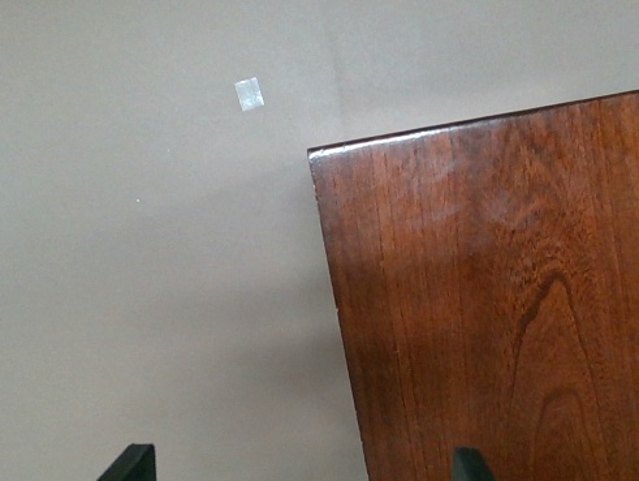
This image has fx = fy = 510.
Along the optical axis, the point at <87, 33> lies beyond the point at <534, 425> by 17.2 centimetres.
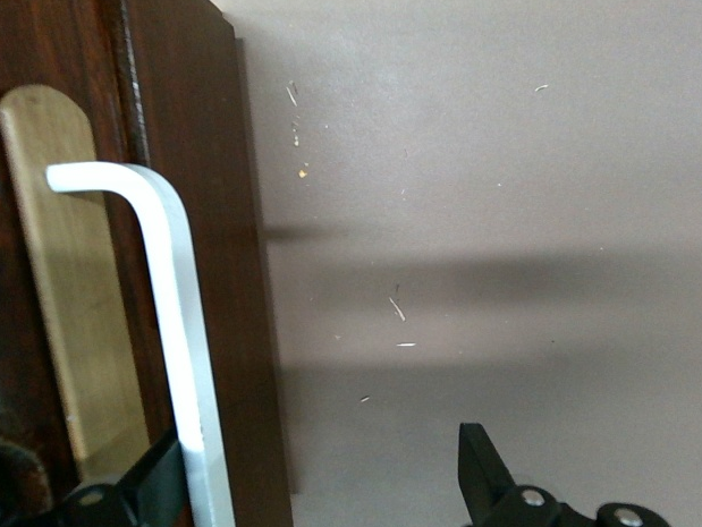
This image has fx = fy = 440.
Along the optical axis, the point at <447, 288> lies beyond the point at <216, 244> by 6.0 centimetres.
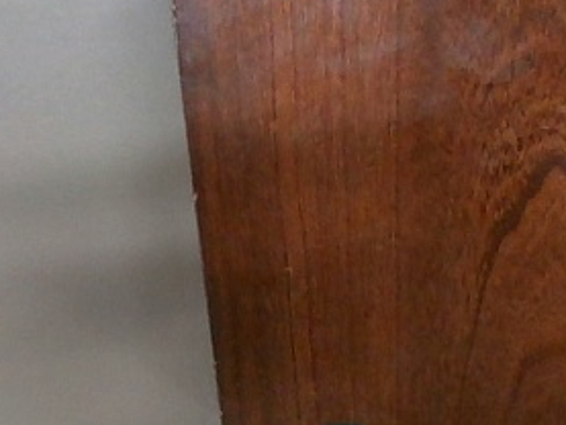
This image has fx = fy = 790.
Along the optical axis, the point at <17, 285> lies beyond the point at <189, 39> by 22.9 centimetres.
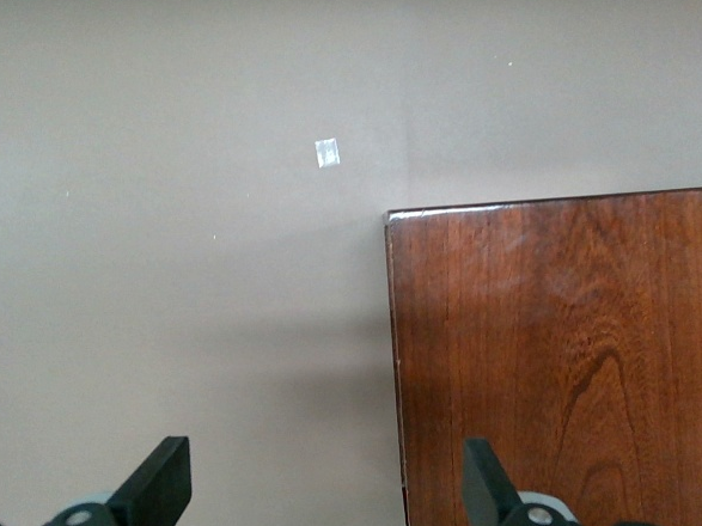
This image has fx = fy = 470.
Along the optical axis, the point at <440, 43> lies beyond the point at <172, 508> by 39.1 centimetres.
